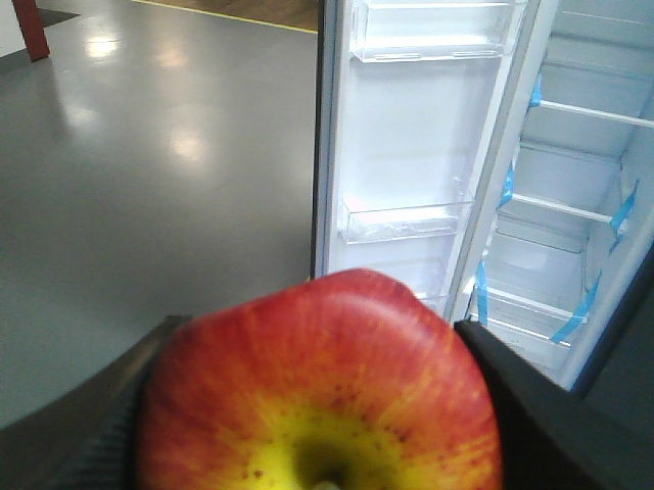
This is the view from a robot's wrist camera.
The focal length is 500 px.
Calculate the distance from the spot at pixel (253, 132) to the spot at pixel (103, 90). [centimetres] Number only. 111
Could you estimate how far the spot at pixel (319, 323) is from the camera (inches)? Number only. 3
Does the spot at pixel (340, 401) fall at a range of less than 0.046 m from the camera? no
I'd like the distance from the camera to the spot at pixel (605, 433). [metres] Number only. 0.07
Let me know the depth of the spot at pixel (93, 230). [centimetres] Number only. 211
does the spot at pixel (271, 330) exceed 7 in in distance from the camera no
